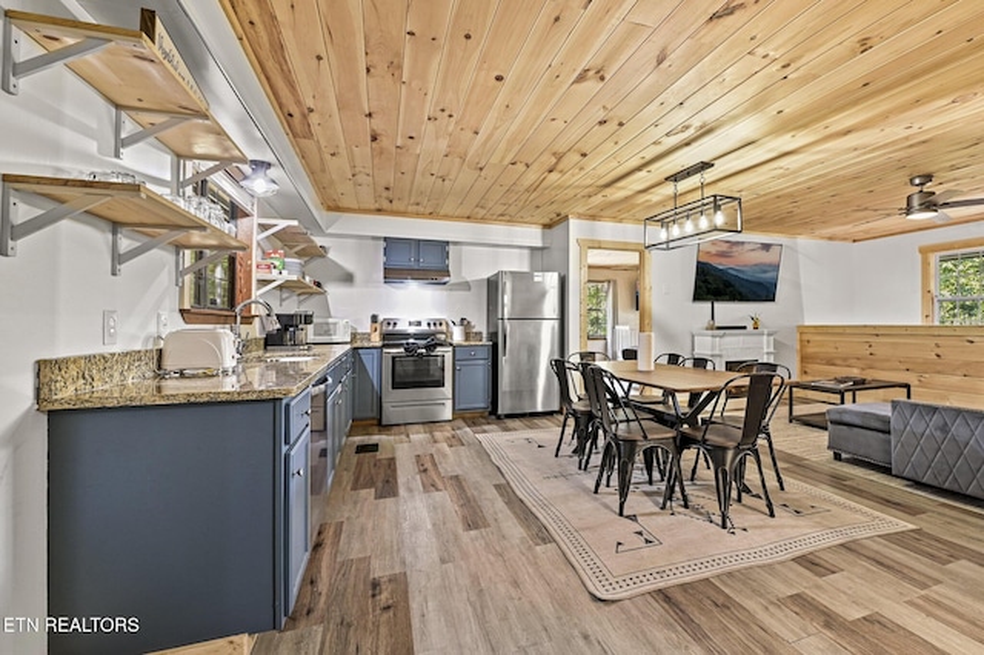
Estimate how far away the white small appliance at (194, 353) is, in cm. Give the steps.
Edges: (161, 351), (236, 350)
True size ≈ 33.5 cm
Size in the image = √((236 − 161)² + (351 − 350)²) = 75 px
Focal length ≈ 420 px
Depth = focal length × true size / size in the image = 420 × 33.5 / 75 = 187.6 cm
